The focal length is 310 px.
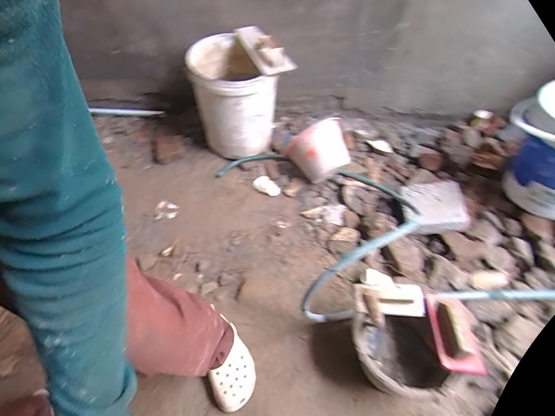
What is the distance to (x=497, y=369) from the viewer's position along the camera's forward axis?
0.74 metres

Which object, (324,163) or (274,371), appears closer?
(274,371)

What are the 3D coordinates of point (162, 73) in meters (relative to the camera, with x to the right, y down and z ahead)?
(-0.508, -0.591, 1.366)

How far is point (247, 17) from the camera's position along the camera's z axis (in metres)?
1.14

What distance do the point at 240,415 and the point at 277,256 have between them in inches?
17.44

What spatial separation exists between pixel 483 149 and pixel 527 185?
0.25 m

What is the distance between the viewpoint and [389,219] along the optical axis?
39.71 inches

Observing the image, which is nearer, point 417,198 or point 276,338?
point 276,338

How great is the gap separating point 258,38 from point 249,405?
1099mm

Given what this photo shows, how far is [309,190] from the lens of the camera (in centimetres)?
120.7

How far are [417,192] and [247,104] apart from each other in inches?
25.13

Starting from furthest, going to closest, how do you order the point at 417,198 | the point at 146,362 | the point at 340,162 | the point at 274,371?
the point at 340,162 > the point at 417,198 > the point at 274,371 > the point at 146,362

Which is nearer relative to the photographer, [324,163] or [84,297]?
[84,297]

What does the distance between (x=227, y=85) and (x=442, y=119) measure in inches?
36.34

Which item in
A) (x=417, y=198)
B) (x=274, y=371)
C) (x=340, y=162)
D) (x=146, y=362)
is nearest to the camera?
(x=146, y=362)

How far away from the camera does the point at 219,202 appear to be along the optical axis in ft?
3.79

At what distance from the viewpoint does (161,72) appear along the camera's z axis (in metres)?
1.36

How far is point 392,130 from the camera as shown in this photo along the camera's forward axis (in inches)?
55.03

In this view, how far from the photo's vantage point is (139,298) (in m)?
0.42

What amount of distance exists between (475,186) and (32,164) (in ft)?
4.06

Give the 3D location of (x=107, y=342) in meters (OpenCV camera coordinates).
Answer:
(-0.165, 0.130, 0.300)

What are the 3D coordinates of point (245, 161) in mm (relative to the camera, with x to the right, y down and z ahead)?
(-131, -191, 1274)

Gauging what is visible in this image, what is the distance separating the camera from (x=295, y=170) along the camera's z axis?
1.29 meters
